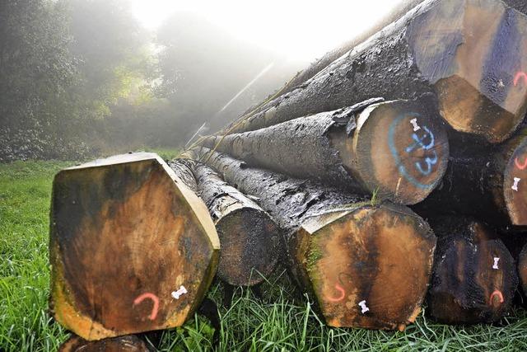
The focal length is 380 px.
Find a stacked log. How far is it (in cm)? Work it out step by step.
Position in the image: (354, 148)
Edge pixels: (202, 143), (448, 152)
Span in pixels = √((448 - 202)² + (152 - 143)²) = 246 px
Real span ≈ 110.0 cm
Depth = focal length × real span / span in pixels = 380 × 110.0 / 246 = 169.9 cm
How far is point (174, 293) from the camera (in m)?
1.403
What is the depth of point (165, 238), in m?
1.367
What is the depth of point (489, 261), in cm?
190.8
